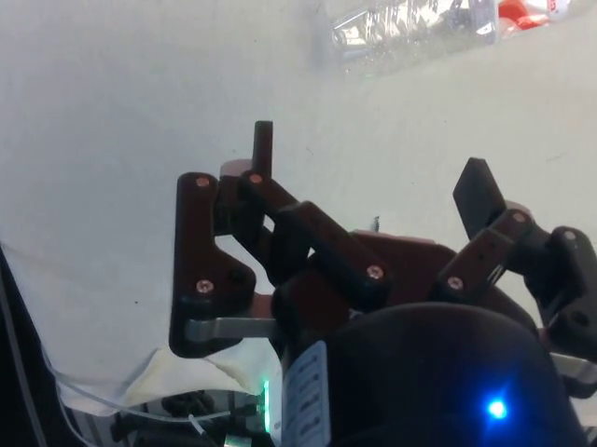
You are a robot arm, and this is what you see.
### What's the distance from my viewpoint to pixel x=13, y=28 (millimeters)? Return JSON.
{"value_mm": 420}

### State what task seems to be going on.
The robot may be getting ready to pick something up from the white surface, as its gripper is open and empty.

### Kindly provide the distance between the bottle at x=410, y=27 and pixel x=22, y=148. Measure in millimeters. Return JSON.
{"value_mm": 338}

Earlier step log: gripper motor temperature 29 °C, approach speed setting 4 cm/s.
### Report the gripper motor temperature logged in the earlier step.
29 °C

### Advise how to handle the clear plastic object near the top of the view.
Grip it gently around its body so the thin plastic isn't crushed.

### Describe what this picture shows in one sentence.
A black robotic gripper with open fingers and a glowing blue light is over a white surface, with a clear plastic item with red and white parts at the top edge and some cables at the lower left.

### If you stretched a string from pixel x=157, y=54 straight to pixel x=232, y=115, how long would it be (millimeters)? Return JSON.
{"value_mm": 76}

